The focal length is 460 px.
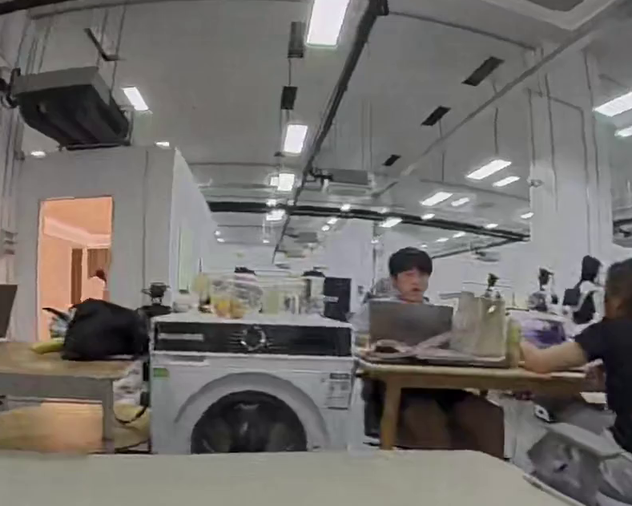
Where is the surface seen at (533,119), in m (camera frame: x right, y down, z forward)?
(3.288, -2.223, 6.512)

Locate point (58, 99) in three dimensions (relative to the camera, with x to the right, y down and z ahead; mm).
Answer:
(-2877, -1996, 4735)

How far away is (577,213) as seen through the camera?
5.868 metres

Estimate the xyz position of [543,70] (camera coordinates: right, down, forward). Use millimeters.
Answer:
(3064, -2669, 5648)

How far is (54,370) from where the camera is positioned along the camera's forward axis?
38.39 inches

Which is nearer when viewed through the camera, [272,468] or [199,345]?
[272,468]

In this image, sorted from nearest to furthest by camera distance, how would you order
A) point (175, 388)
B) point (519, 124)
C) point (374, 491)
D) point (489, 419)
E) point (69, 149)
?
point (374, 491), point (175, 388), point (489, 419), point (69, 149), point (519, 124)

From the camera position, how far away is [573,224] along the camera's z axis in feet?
19.180

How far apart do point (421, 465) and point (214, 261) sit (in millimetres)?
7124

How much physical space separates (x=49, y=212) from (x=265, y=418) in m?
6.170

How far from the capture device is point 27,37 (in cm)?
519.3

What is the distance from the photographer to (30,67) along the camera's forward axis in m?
5.382

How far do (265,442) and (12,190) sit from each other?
6.197 m

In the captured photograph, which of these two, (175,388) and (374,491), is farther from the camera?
(175,388)

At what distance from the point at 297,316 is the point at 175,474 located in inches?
27.68

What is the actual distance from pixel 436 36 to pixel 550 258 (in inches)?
138.31

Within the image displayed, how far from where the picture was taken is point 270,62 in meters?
7.056

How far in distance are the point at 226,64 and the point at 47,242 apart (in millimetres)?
3831

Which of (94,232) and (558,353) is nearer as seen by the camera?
(558,353)

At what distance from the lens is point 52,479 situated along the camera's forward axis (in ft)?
2.161

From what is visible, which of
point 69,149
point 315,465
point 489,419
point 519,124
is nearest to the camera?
point 315,465

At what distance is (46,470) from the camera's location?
2.298 feet

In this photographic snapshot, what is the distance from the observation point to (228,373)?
122.5 cm
